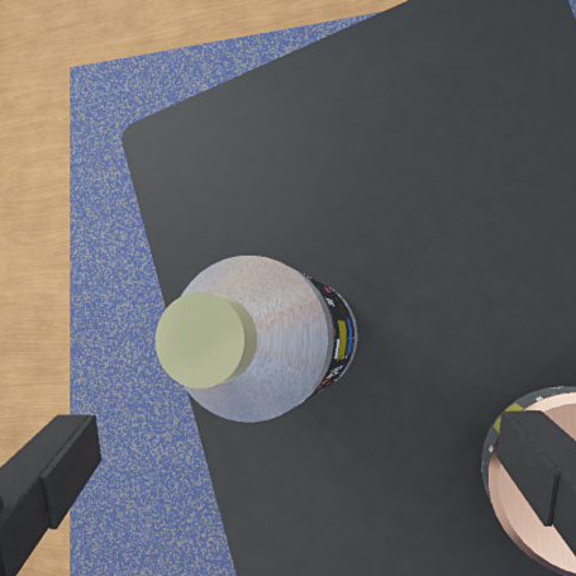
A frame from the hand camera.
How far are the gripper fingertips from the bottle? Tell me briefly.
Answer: Straight-line range from the fingertips to the bottle: 47 mm.
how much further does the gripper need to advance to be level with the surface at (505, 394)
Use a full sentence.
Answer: Only counting the approach direction, the surface at (505, 394) is forward of the fingertip plane by 129 mm.
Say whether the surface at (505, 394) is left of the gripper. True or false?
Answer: False
